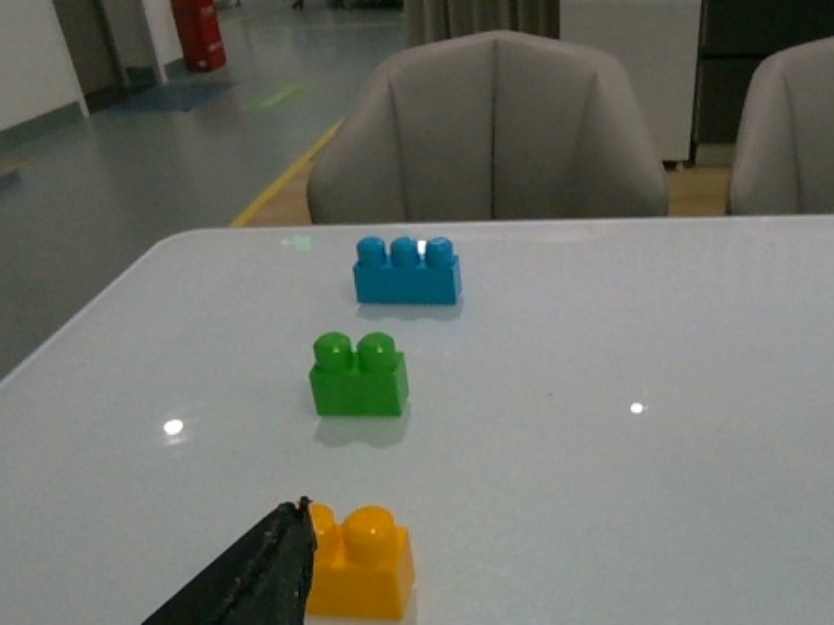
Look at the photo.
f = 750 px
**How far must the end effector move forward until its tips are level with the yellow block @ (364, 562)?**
Something like 18.9 cm.

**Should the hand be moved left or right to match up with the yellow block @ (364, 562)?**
Left, as far as I can tell.

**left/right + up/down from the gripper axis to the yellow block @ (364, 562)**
Move 9.0 cm left and 21.7 cm down.

